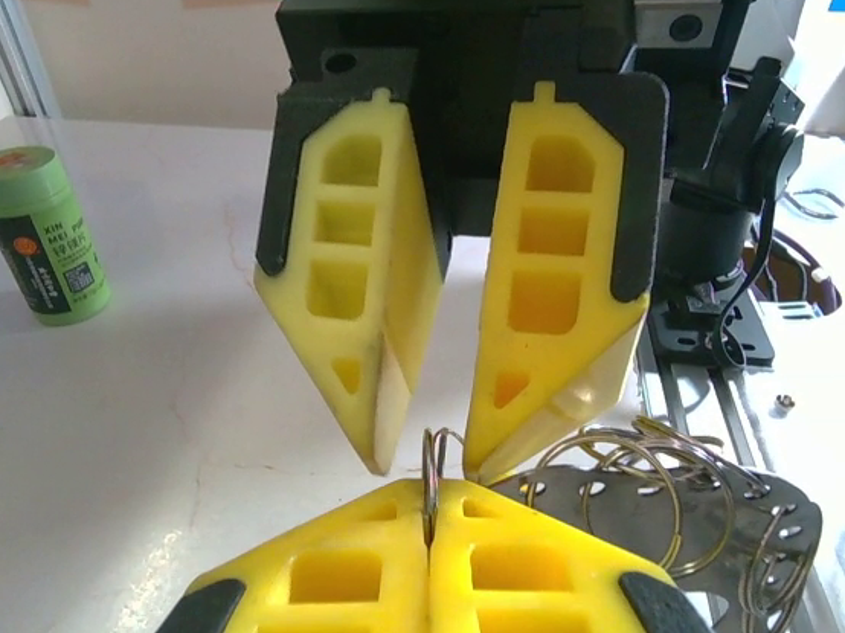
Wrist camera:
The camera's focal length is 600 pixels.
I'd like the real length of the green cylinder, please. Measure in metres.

0.113 meters.

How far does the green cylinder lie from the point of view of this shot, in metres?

I'd say 0.340 meters.

